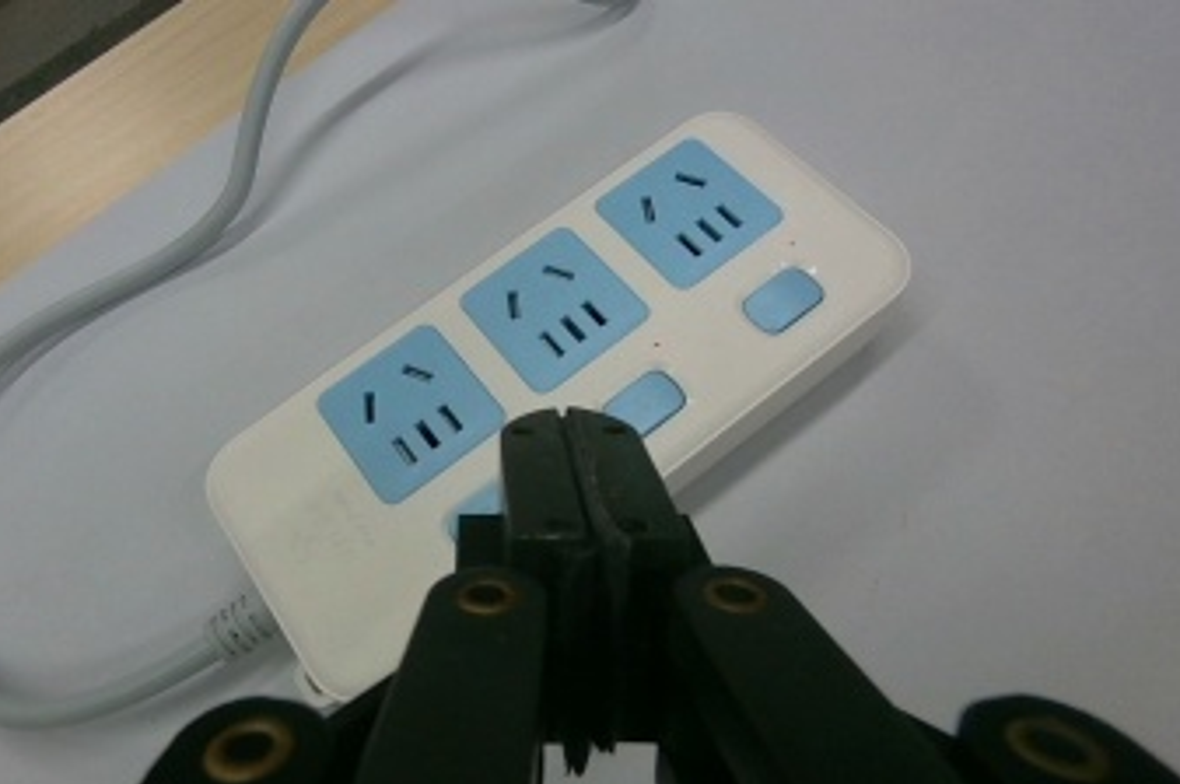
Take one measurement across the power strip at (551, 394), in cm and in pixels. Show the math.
Physical size ≈ 16.6 cm
Edge pixels: (264, 593), (840, 196)
Apparent size = √((840 − 264)² + (593 − 196)²) = 700 px
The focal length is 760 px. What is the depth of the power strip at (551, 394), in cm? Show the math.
Depth = focal length × physical size ÷ apparent size = 760 × 16.6 ÷ 700 = 18.0 cm
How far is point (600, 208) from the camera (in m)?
0.192
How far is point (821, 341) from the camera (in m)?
0.173
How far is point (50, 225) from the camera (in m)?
0.283
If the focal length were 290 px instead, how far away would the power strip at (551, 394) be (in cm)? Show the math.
Depth = focal length × physical size ÷ apparent size = 290 × 16.6 ÷ 700 = 6.9 cm
